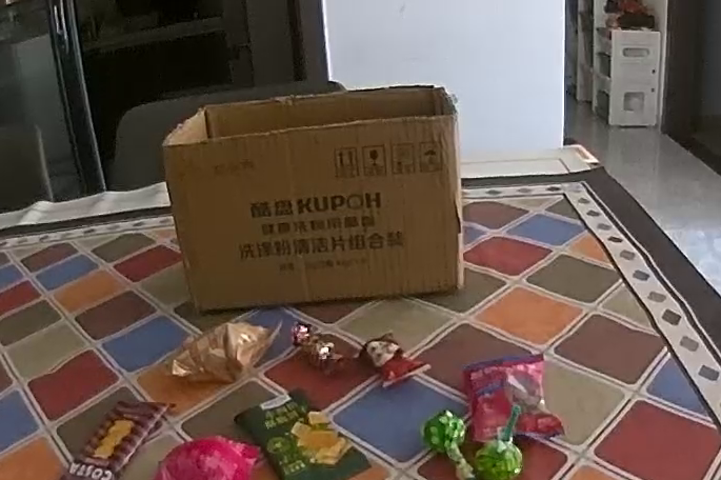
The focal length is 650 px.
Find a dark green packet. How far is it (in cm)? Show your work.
Position in the image: (298, 437)
Edge pixels: (271, 463), (330, 421)
Size in pixels = sqrt((330 - 271)^2 + (463 - 421)^2) = 72 px
Physical size ≈ 4.5 cm
Distance from the camera = focal length * physical size / size in pixels = 650 * 4.5 / 72 = 40.6 cm
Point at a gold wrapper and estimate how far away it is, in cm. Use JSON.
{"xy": [216, 356], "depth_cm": 43.4}
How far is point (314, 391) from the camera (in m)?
0.439
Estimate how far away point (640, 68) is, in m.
3.451
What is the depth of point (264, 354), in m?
0.477
